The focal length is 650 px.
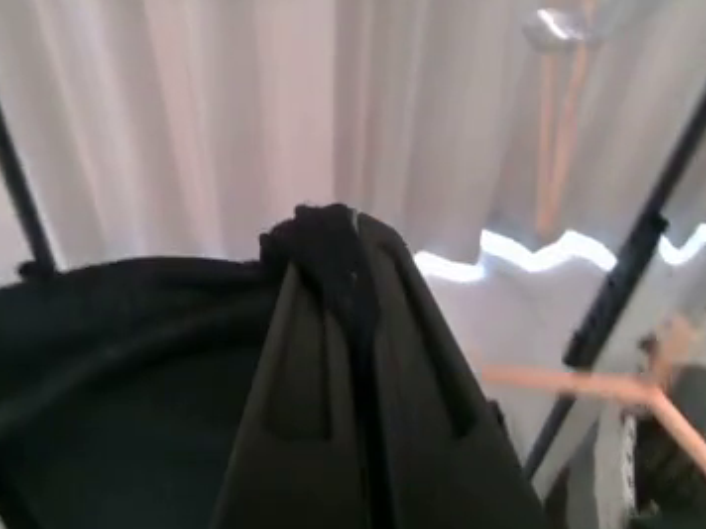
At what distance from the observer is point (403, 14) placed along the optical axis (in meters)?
1.012

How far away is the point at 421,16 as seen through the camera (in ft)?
3.338

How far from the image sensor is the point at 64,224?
135.6cm

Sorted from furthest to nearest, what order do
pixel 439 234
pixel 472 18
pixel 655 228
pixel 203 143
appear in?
pixel 439 234 > pixel 203 143 > pixel 472 18 > pixel 655 228

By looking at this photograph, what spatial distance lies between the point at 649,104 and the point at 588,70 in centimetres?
15.4

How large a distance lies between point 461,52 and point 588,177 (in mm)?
459

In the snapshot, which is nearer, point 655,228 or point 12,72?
point 655,228

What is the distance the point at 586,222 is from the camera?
4.953 ft

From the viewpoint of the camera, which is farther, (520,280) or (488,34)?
(520,280)

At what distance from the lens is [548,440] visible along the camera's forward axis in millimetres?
1149

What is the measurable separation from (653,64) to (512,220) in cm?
45.7

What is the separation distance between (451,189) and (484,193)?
0.078 m

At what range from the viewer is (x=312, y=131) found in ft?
3.910

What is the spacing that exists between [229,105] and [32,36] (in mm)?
336

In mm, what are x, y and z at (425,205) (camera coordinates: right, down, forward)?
(152, -128, 1416)

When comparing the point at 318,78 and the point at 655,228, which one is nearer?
the point at 655,228

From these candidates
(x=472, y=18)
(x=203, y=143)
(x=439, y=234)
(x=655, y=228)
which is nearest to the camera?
(x=655, y=228)

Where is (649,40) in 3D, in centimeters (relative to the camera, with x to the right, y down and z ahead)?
(48.5, -37.0, 111.1)

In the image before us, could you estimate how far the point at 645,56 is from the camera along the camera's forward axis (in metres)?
1.132

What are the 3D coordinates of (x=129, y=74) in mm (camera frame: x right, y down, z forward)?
(-376, -321, 1056)

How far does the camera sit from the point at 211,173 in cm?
127.3

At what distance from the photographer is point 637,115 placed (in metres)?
1.234

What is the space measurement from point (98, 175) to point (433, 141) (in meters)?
0.661
